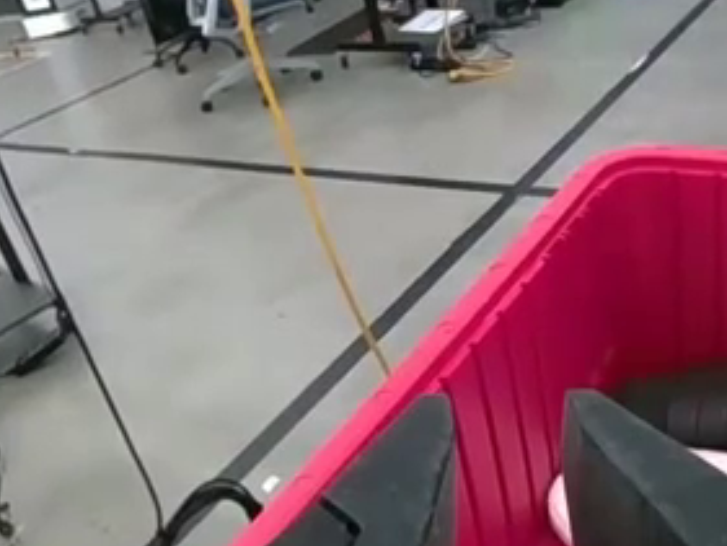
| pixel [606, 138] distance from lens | 10.5 ft |
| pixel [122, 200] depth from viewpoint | 12.1 ft |
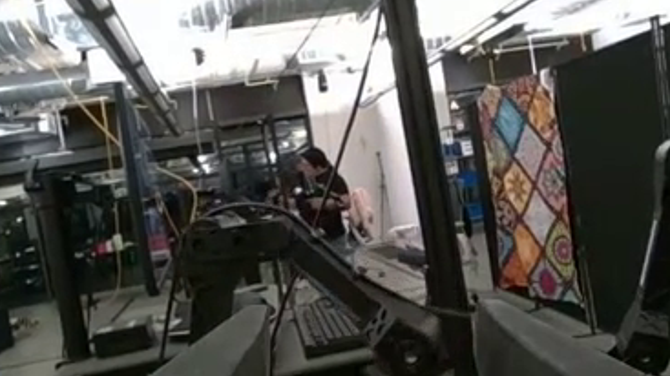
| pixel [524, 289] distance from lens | 14.6 ft |
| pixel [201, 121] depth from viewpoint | 19.0 ft |
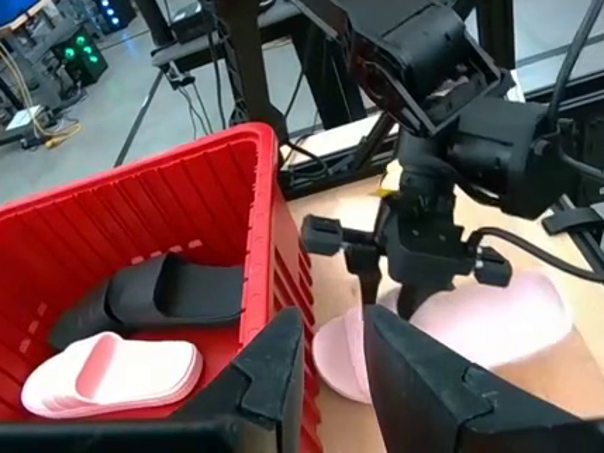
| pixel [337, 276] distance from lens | 2.0 ft |
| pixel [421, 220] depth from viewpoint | 1.2 ft |
